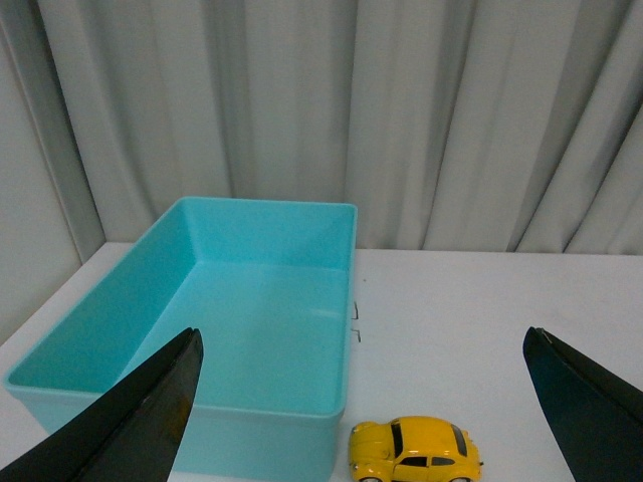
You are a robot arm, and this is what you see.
The turquoise bin seen at [262, 205]: which way does the yellow beetle toy have to move to get there, right or left?
=> left
As the frame is displayed, does the yellow beetle toy sit down or up from the turquoise bin seen at [262, 205]?
=> down
The turquoise bin seen at [262, 205] is fixed. To meet it, should the yellow beetle toy go farther from the camera or closer to the camera? Reply with one of those two words.
=> farther
